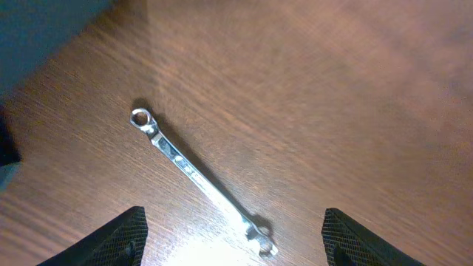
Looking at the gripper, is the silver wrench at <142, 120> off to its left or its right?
left

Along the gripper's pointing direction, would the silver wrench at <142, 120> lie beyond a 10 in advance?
No

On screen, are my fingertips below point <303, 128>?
Yes

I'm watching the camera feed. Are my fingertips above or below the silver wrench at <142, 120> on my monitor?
Below

